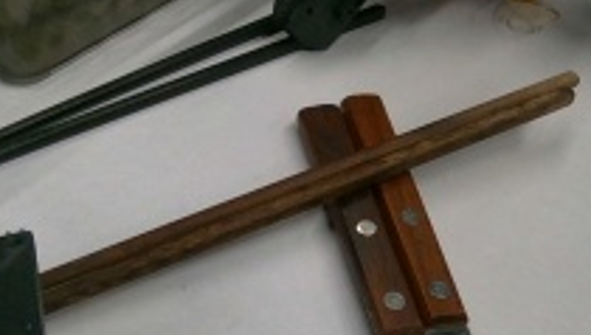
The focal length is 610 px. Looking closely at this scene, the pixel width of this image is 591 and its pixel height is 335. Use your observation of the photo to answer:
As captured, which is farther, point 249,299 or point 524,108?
point 524,108

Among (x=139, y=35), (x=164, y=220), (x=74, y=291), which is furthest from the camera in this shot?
(x=139, y=35)

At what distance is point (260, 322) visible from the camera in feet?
0.549

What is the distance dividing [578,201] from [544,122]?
47 mm

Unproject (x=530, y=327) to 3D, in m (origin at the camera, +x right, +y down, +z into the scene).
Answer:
(0.071, 0.049, 0.182)

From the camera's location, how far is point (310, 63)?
0.265 m

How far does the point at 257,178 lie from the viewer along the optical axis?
0.209m

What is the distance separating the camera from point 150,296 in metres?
0.167

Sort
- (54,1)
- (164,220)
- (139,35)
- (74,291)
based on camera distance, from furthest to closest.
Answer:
(139,35)
(54,1)
(164,220)
(74,291)

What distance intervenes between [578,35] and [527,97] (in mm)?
125

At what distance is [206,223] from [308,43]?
0.119m

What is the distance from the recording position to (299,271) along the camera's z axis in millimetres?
183

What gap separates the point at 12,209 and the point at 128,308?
50 millimetres

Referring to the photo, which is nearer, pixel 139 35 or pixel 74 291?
pixel 74 291

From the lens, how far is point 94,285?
0.160 meters

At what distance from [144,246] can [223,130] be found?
6.9cm

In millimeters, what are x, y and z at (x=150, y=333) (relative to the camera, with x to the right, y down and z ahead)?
(-39, 44, 159)

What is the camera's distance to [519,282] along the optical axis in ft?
0.640

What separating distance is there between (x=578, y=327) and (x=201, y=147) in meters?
0.136

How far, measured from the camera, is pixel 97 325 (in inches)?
6.23

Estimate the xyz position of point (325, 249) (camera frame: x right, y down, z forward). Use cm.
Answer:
(0.9, 2.6, 19.1)

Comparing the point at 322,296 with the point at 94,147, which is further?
the point at 94,147

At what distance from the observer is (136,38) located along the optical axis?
0.842 ft
